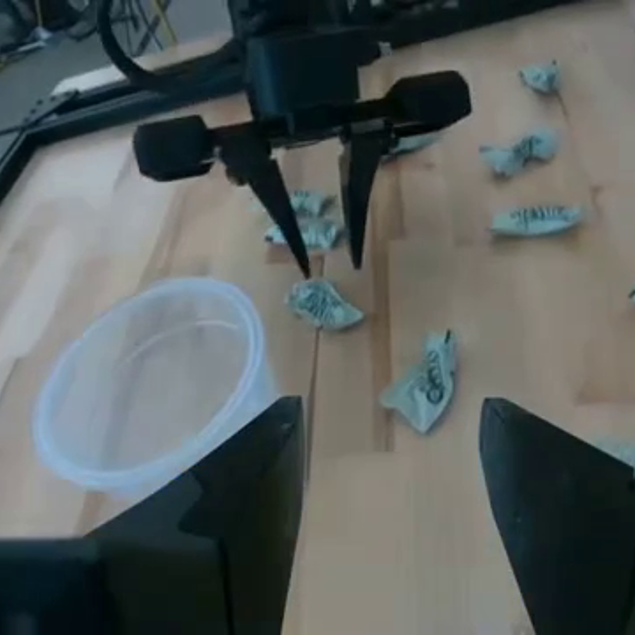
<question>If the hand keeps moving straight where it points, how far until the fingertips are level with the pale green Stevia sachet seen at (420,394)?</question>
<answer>16.3 cm</answer>
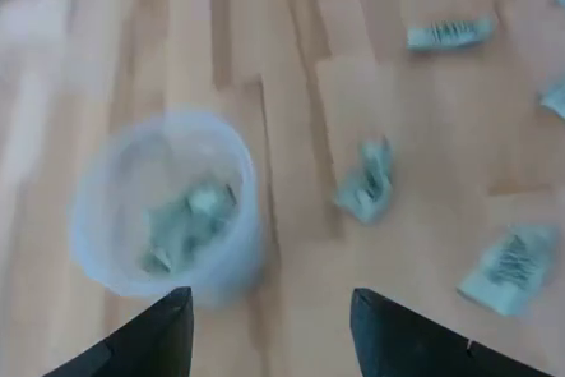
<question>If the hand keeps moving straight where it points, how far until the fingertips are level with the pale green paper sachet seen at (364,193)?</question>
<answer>16.0 cm</answer>
